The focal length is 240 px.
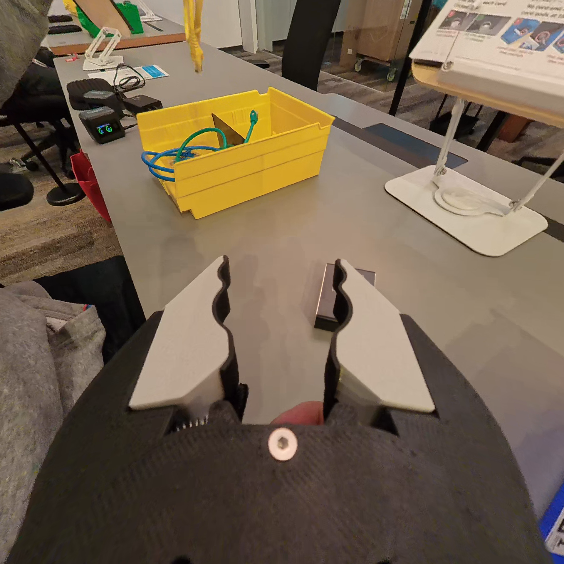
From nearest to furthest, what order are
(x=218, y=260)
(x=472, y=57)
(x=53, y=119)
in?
(x=218, y=260) → (x=472, y=57) → (x=53, y=119)

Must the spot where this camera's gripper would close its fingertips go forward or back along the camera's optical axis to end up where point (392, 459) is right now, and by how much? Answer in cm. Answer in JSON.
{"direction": "back", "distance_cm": 10.5}

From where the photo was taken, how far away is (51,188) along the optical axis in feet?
5.592

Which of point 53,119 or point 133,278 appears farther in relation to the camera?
point 53,119

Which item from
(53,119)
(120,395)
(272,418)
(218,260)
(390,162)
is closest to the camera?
(120,395)

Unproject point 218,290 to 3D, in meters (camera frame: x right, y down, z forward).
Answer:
(-0.027, 0.003, 0.102)

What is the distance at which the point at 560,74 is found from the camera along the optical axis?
255 millimetres

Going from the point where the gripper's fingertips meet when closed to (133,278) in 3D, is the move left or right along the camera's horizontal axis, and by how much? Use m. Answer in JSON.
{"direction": "left", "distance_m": 0.205}

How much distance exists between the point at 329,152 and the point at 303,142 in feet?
0.574

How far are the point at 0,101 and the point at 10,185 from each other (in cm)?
10.0

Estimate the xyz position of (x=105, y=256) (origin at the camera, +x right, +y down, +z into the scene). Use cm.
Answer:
(-96.7, -14.3, 129.9)

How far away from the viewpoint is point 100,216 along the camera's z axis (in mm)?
1513

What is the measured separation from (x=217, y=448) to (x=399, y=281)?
32.4 cm

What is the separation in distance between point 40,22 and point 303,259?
0.412 meters

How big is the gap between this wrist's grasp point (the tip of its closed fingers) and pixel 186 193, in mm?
274

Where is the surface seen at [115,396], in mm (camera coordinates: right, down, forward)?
(-44, 30, 62)

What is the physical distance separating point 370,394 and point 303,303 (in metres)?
0.237

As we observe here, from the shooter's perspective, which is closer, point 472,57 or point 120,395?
point 120,395

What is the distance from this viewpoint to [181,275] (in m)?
0.329

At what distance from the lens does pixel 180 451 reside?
4.8cm

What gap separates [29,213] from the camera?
1523 millimetres

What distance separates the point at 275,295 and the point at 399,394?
24.9 cm

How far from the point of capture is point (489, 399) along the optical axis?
233 millimetres

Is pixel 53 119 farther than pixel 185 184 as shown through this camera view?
Yes

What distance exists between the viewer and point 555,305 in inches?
11.65

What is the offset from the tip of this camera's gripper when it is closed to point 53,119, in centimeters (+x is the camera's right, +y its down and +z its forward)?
(-151.3, -106.4, 141.5)

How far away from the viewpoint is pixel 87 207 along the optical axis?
5.129 feet
